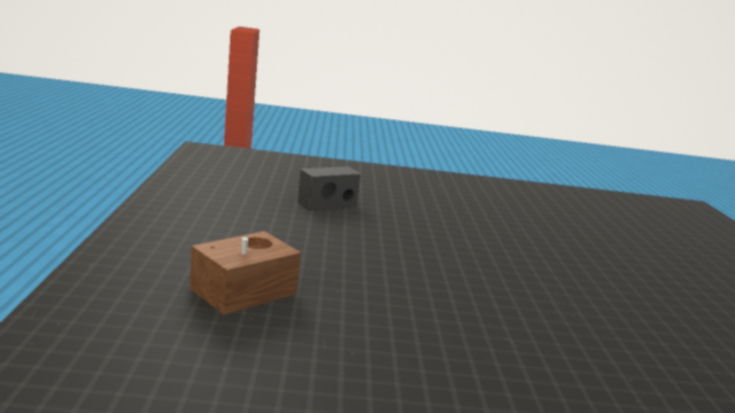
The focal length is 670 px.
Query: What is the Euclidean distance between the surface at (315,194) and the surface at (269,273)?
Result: 25.2 cm.
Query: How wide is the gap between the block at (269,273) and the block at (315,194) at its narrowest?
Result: 18.7 cm.
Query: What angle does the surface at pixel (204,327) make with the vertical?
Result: 90°.
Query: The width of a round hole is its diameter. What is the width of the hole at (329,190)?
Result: 2.2 cm.
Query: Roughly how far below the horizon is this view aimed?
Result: 19°.
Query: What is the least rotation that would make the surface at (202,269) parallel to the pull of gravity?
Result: 0°.
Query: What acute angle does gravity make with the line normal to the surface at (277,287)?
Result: 90°.
